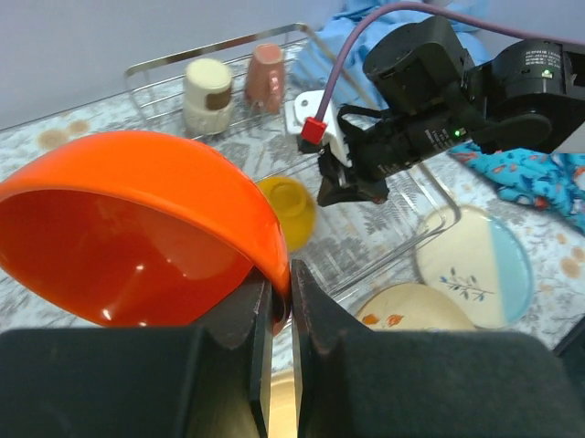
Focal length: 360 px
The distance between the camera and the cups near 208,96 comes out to 0.49 meters.
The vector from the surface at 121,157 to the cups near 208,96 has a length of 0.42 meters.
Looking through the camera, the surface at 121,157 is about 0.10 meters away.
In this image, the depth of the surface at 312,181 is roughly 0.59 meters.
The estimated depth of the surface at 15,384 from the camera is 0.03 meters.
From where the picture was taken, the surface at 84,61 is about 0.53 meters away.
